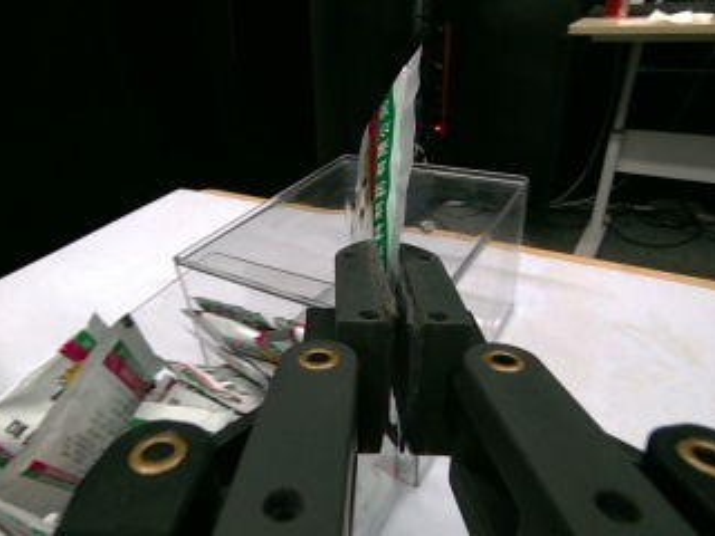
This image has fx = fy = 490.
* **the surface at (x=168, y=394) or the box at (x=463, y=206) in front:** the surface at (x=168, y=394)
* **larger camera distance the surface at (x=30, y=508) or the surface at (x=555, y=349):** the surface at (x=555, y=349)
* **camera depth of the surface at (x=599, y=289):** 16 inches
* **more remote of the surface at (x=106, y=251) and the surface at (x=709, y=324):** the surface at (x=106, y=251)
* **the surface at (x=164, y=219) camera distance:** 24 inches
